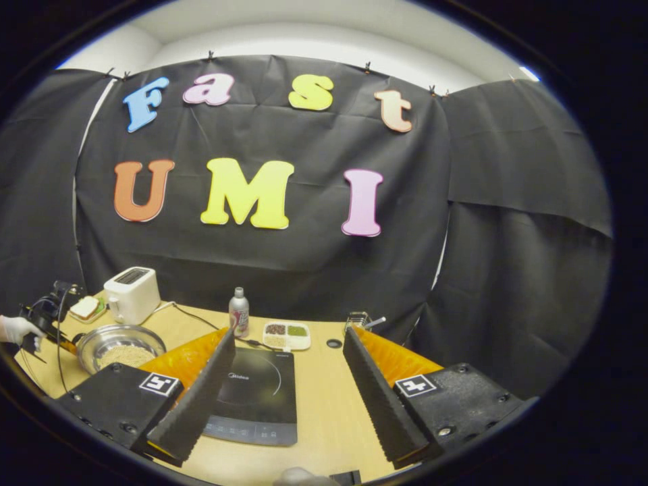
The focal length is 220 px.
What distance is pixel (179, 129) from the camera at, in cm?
65.0 cm.
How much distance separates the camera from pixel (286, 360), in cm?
47.6 cm.
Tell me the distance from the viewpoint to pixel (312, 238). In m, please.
0.820 m.
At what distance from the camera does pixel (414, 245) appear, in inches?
35.0 in.
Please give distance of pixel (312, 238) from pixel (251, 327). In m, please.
0.430 m.
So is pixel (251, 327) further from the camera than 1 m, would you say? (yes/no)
No.
